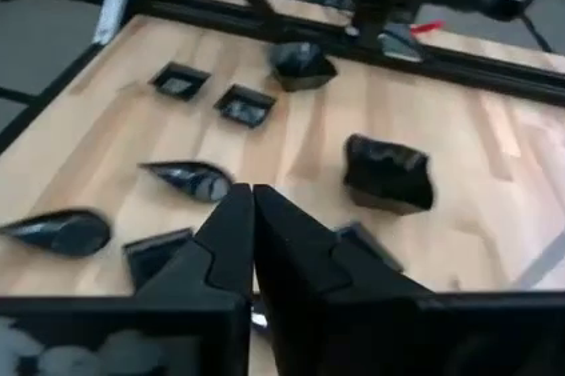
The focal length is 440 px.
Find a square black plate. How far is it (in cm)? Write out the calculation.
Pixel: (243, 104)
Edge pixels: (222, 96), (268, 114)
Apparent size = sqrt((268 - 222)**2 + (114 - 96)**2) = 49 px
True size ~ 6.1 cm
Distance = focal length * true size / apparent size = 440 * 6.1 / 49 = 54.8 cm
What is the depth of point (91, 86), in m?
0.54
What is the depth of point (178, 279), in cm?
6.2
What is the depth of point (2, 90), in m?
1.84
